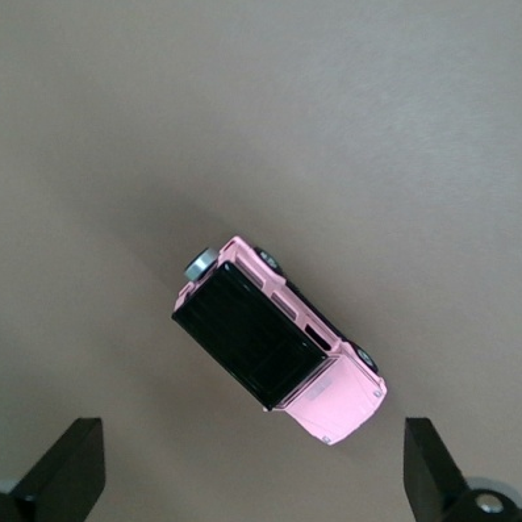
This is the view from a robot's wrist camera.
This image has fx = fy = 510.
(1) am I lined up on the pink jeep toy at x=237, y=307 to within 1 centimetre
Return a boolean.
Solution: false
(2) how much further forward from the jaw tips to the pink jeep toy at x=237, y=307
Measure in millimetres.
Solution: About 90 millimetres, forward only.
